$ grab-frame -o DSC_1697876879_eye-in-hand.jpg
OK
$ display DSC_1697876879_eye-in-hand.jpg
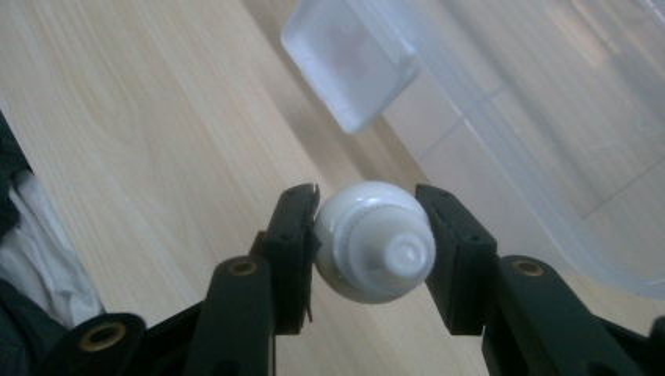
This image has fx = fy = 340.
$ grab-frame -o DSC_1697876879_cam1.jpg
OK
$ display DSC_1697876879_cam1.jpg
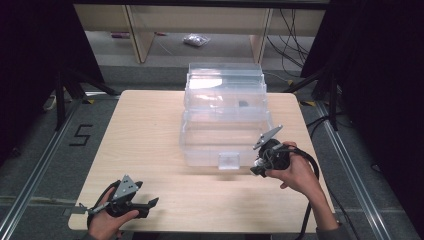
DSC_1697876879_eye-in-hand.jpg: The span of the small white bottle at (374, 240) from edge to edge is 1 in.
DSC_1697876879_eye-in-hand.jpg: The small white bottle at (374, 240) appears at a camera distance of 3 in.
